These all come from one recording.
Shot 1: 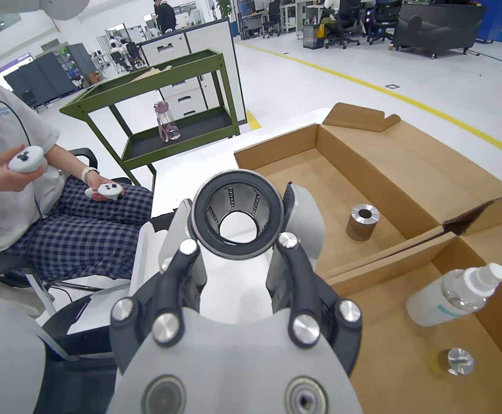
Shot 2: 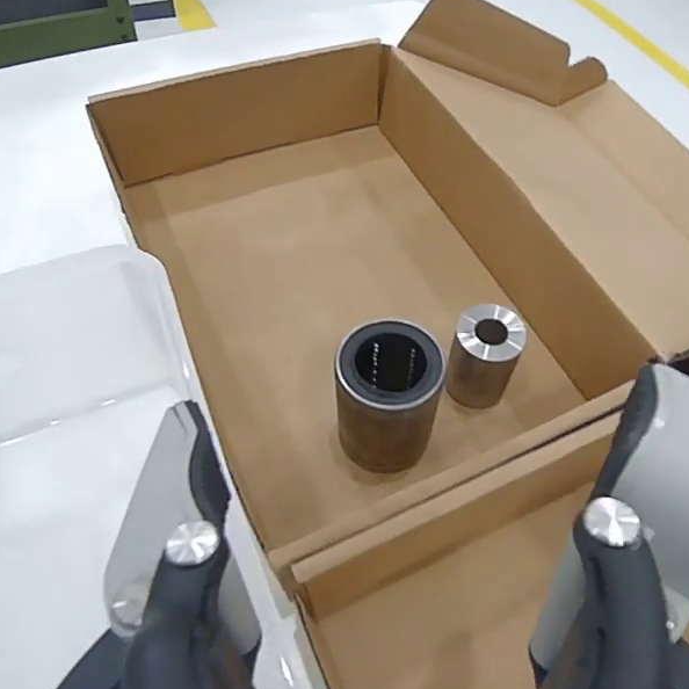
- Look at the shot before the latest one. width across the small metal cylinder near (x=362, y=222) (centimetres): 3.8
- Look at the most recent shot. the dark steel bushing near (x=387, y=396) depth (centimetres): 25.0
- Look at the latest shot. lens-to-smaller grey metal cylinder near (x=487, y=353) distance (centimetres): 29.1
